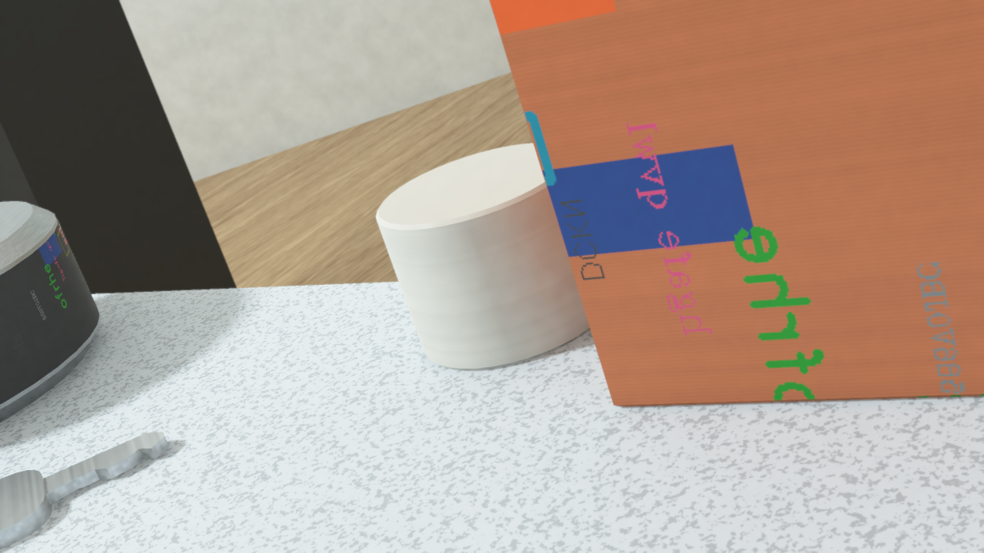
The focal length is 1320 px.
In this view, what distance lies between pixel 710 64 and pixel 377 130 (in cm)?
340.1

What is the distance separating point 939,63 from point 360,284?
0.545ft

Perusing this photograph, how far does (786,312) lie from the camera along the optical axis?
0.189 metres

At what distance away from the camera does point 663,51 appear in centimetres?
17.9

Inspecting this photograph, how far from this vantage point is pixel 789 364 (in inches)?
7.58

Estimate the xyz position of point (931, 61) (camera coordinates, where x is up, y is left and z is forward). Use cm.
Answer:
(2.7, -5.5, 16.3)

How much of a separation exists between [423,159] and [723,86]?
2.962 meters

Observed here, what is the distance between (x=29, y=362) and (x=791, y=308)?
0.179 metres

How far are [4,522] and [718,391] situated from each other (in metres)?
0.128

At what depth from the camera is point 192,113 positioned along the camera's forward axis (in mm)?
3585

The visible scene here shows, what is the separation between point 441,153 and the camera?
3.125 metres

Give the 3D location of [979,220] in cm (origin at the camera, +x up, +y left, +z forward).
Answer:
(0.7, -6.3, 17.0)

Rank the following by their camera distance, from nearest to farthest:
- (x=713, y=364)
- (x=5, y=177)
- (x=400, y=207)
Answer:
(x=713, y=364), (x=400, y=207), (x=5, y=177)

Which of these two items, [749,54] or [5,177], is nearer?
[749,54]

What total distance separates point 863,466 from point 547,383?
0.065 meters

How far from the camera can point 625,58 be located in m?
0.182

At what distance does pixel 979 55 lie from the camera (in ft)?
0.527

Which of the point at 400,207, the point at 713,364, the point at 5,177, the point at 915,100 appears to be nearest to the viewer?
the point at 915,100

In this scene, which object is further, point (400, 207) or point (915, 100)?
point (400, 207)

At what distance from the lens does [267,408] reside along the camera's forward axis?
0.831 feet

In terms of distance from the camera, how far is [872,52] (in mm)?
166

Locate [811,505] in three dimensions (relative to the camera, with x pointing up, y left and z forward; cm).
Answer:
(-3.0, -4.1, 17.1)

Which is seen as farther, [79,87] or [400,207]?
[79,87]
